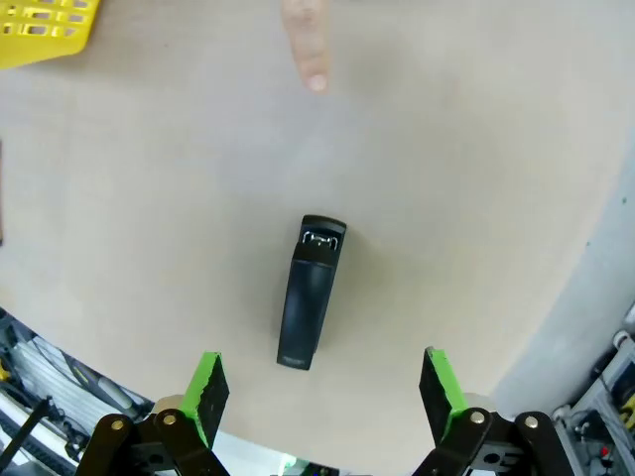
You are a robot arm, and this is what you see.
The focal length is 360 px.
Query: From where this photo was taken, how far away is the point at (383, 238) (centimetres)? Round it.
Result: 27
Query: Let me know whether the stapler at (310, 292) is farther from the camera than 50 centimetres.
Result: No.
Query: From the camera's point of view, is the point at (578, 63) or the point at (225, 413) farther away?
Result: point at (225, 413)
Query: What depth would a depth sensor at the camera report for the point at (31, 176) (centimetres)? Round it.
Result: 28
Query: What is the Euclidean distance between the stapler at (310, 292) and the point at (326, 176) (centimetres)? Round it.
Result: 8
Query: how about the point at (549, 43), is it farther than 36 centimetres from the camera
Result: No.
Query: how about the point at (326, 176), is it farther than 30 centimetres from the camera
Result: No.
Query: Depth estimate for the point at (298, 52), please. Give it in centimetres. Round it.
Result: 22
